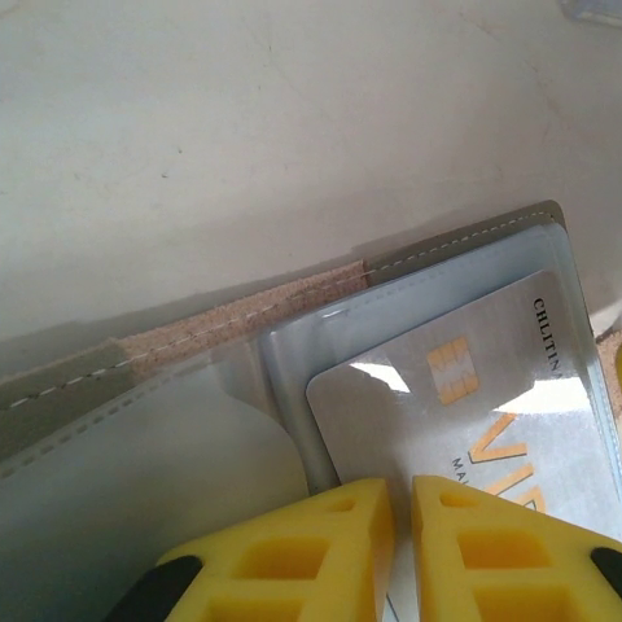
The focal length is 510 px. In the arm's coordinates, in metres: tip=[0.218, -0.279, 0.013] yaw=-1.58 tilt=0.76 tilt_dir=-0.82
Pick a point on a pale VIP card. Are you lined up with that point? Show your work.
Pale VIP card: at (476, 401)
Where the gripper would land if lowered vertically: (394, 499)
Error right in the picture ~ 0.012 m
Error up in the picture ~ 0.018 m
Picture right, in the arm's axes = (cos(yaw), sin(yaw)) = (cos(-1.58), sin(-1.58)) = (-0.009, -1.000)
Picture up, in the arm's axes = (-sin(yaw), cos(yaw)) = (1.000, -0.009)
Move = error right * picture right + error up * picture up = 0.012 * (-0.009, -1.000) + 0.018 * (1.000, -0.009) = (0.018, -0.012) m
Goal = tip + move = (0.218, -0.279) + (0.018, -0.012) = (0.236, -0.291) m
Distance to move = sqrt(0.018**2 + (-0.012)**2) = 0.022 m
Lined up (within 0.02 m)? 0.022 >= 0.02, so no
